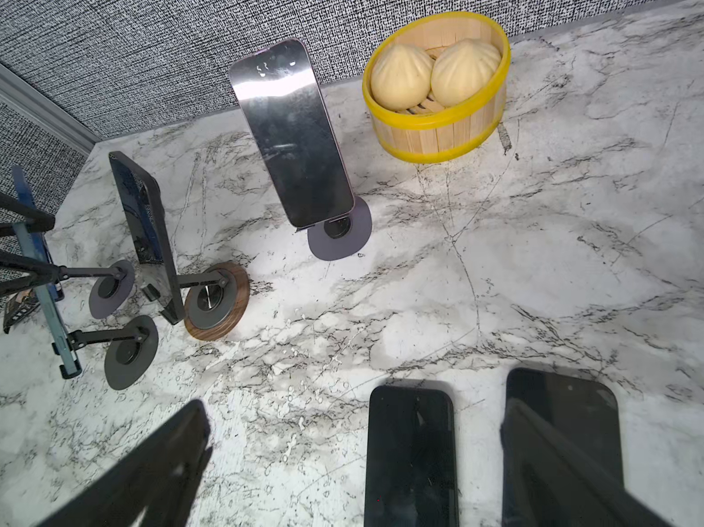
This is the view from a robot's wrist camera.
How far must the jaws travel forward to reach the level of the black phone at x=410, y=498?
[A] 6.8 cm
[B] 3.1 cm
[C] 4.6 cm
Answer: A
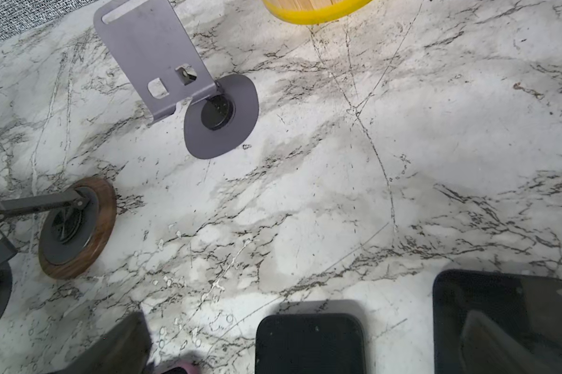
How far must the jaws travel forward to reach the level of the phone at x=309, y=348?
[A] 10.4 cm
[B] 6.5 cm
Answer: B
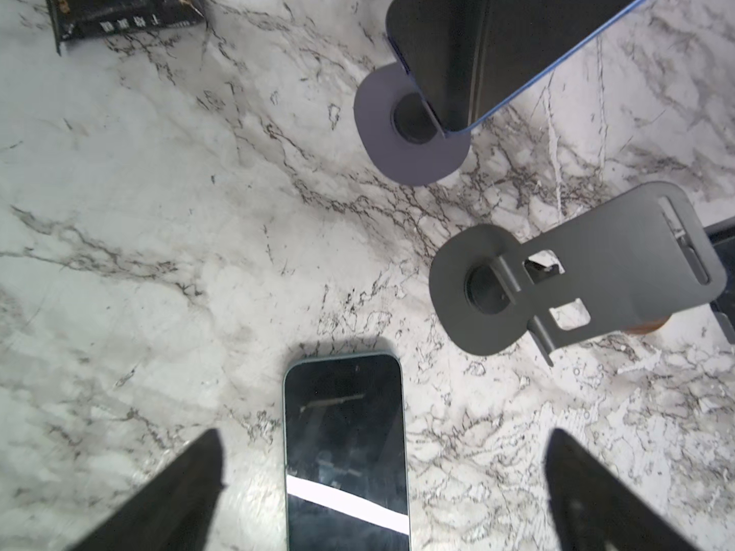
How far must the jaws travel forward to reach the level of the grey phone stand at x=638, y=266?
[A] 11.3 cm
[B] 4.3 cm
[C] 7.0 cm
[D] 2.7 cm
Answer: C
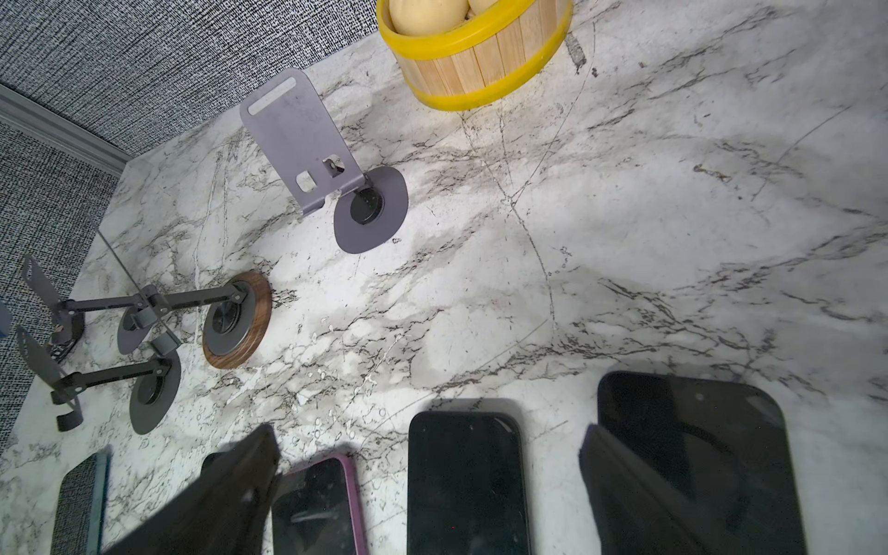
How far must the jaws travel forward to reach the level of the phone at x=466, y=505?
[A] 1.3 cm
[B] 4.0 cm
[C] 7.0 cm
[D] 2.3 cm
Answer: B
